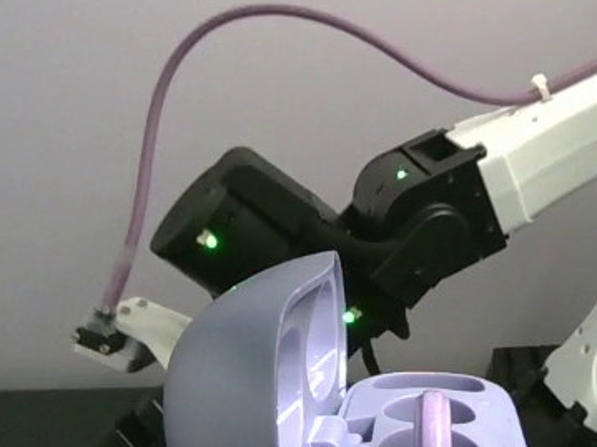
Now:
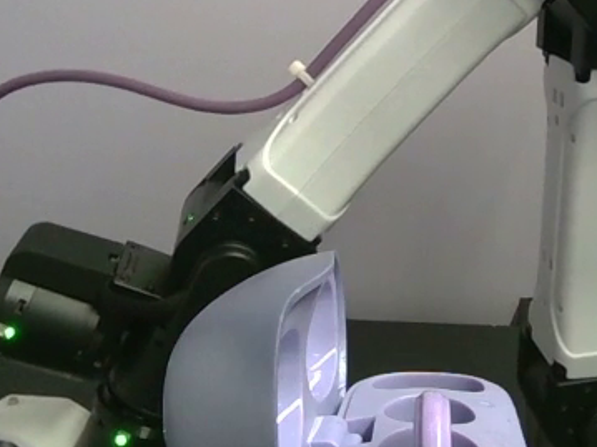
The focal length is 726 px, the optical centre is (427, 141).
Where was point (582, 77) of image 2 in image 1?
moved
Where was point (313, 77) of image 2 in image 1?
moved
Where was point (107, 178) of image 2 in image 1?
[67, 254]
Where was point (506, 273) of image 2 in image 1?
[478, 324]
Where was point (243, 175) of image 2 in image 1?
moved
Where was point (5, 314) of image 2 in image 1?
moved
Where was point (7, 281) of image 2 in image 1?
moved
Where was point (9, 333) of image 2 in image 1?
moved
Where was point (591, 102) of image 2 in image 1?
moved
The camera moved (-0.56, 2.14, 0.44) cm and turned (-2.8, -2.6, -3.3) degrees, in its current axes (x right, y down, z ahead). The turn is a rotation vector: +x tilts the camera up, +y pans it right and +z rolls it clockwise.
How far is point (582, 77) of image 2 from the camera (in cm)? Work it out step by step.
Same point in image 1: it moved, so can't triangulate
Estimated depth ~ 38.2 cm
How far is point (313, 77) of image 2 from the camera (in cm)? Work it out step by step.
Same point in image 1: it moved, so can't triangulate
Estimated depth ~ 38.8 cm
